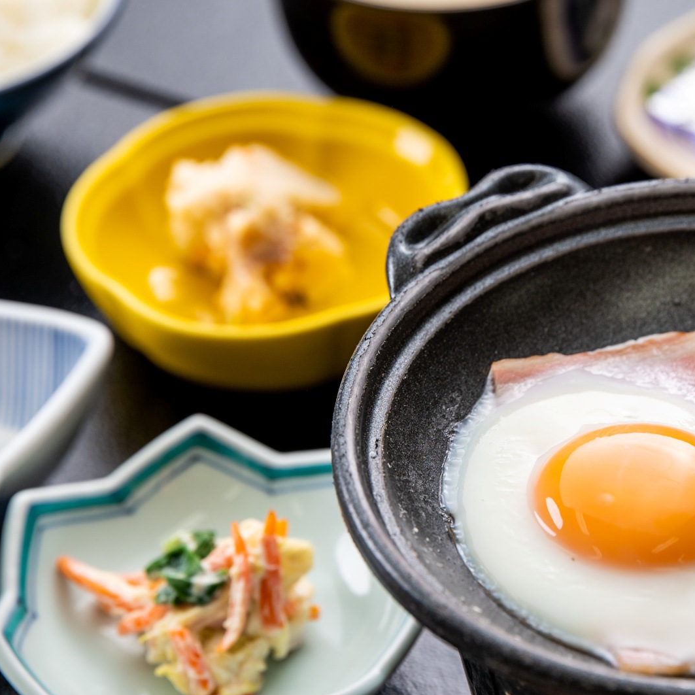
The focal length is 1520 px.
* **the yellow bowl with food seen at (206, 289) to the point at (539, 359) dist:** 0.163 metres
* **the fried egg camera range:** 0.317 metres
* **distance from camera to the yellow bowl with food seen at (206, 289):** 0.471 metres
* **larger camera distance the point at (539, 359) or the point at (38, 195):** The point at (38, 195)
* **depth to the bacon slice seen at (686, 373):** 0.342 metres
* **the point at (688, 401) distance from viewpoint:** 0.341 metres
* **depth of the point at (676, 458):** 0.326 metres
